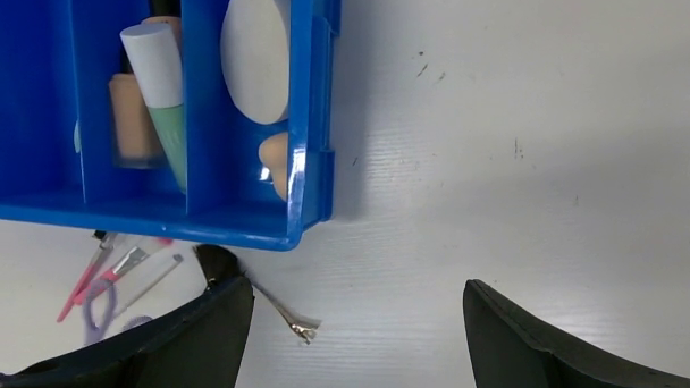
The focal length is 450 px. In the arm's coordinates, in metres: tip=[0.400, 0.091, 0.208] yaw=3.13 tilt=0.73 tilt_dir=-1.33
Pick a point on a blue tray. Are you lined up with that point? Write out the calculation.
Blue tray: pixel (43, 14)
Where the gripper would land, going straight down: (423, 214)
Gap right in the image ≈ -0.306 m
Gap up in the image ≈ 0.156 m
Image right, in the arm's axes = (cos(yaw), sin(yaw)) = (cos(3.13), sin(3.13)) = (-1.000, 0.012)
Image up, in the arm's axes = (-sin(yaw), cos(yaw)) = (-0.012, -1.000)
Move = gap right * image right + gap up * image up = -0.306 * (-1.000, 0.012) + 0.156 * (-0.012, -1.000) = (0.304, -0.160) m
Target = tip + move = (0.400, 0.091) + (0.304, -0.160) = (0.704, -0.069) m
Distance to move = sqrt(0.304^2 + (-0.160)^2) = 0.344 m
Lined up (within 0.02 m)? 0.344 >= 0.02, so no
